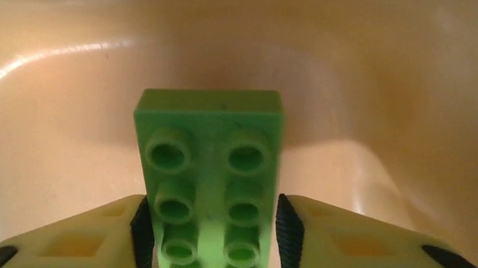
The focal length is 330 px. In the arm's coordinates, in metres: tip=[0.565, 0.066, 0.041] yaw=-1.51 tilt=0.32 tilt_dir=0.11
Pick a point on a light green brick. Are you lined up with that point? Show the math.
Light green brick: pixel (210, 136)
Going straight down, the gripper lands at: (215, 211)
Offset right in the picture ≈ 0.000 m
Offset up in the picture ≈ 0.027 m
Picture right, in the arm's axes = (cos(yaw), sin(yaw)) = (cos(-1.51), sin(-1.51)) = (0.061, -0.998)
Picture up, in the arm's axes = (-sin(yaw), cos(yaw)) = (0.998, 0.061)
Move = offset right · picture right + offset up · picture up = 0.000 · (0.061, -0.998) + 0.027 · (0.998, 0.061) = (0.027, 0.002) m
New position = tip + move = (0.565, 0.066) + (0.027, 0.002) = (0.592, 0.068) m
Distance to move = √(0.027² + 0.002²) = 0.027 m
Lined up (within 0.02 m)? 0.027 ≥ 0.02, so no
